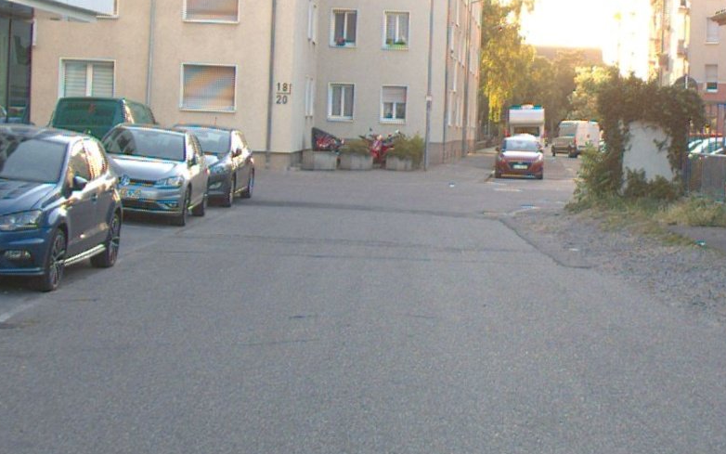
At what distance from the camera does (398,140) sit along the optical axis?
178 ft

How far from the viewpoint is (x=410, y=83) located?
6526 cm

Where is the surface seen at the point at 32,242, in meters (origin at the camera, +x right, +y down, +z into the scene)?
(-3.01, 0.13, 14.06)

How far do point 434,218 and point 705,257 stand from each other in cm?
1060

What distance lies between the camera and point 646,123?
1220 inches

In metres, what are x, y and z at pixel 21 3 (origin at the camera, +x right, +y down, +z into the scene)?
(-5.96, -3.74, 26.65)

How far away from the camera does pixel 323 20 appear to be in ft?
215

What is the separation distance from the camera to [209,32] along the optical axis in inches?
1929

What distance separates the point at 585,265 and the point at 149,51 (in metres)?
32.5

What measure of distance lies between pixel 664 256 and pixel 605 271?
1.68 meters

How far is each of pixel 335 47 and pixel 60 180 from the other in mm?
51044

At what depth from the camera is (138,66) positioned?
4911cm

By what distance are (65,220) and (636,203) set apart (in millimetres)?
16802

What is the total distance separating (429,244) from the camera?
21671 mm

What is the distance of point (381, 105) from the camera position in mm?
65471

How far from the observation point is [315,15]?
59.6 m

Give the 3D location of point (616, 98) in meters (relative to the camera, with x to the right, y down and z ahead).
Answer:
(5.26, -2.53, 30.76)

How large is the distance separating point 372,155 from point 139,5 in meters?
9.53
